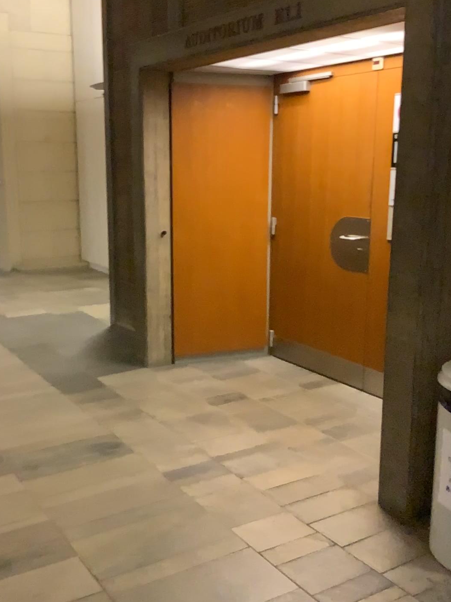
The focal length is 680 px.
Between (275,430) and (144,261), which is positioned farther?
(144,261)

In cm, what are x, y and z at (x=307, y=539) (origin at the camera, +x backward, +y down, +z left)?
(-276, 95, -33)

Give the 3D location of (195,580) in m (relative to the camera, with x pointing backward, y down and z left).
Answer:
(-2.47, 1.01, 0.11)

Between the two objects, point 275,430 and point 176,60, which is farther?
point 176,60

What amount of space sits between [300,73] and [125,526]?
10.4 feet

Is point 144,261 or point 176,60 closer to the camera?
point 176,60

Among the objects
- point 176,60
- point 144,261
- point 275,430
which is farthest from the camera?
point 144,261

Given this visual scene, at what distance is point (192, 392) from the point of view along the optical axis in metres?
4.46

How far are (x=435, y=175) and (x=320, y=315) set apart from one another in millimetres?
2228

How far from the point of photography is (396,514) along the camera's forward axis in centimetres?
294

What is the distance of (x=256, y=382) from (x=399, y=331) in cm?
194

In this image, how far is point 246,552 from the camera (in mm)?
2664

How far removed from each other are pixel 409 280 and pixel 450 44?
933 mm

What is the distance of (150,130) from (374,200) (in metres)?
1.61

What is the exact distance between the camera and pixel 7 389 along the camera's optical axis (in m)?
4.40

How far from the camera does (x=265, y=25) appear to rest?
3.41 m

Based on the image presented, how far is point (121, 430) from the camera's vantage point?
12.5 ft

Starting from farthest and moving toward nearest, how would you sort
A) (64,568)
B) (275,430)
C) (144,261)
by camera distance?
(144,261)
(275,430)
(64,568)

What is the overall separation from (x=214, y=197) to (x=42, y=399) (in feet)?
6.16

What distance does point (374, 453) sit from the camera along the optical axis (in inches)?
141

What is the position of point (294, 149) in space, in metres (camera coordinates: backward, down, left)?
(-4.91, -1.09, -0.50)

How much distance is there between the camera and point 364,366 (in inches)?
177

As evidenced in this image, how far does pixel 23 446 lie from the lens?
3.57 m
